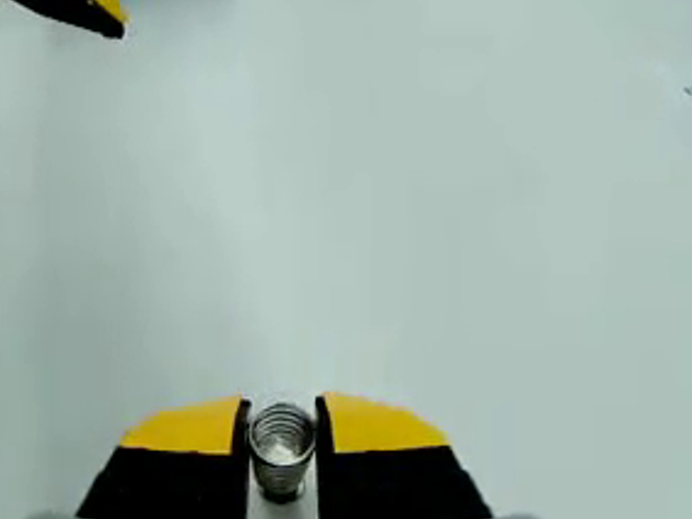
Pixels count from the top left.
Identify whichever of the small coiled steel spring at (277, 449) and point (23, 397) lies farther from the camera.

Point (23, 397) is more distant.

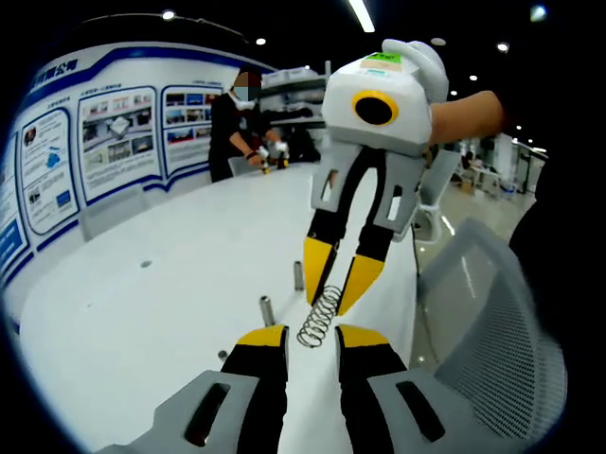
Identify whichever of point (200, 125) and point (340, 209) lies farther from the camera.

Point (200, 125) is more distant.

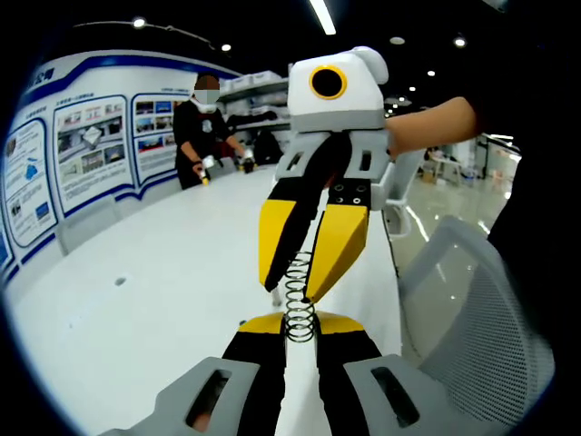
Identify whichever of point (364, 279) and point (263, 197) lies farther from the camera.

Point (263, 197) is more distant.

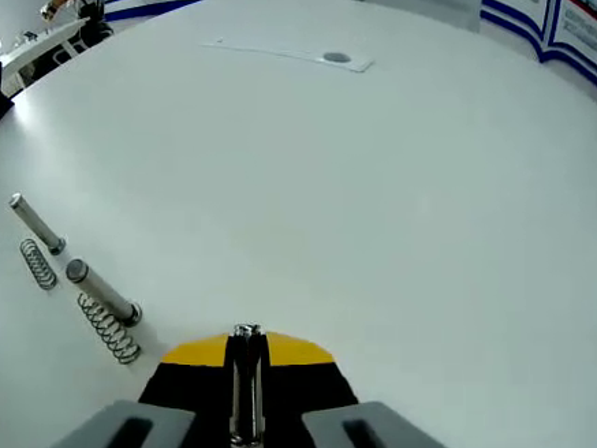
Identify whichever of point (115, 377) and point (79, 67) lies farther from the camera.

Point (79, 67) is more distant.

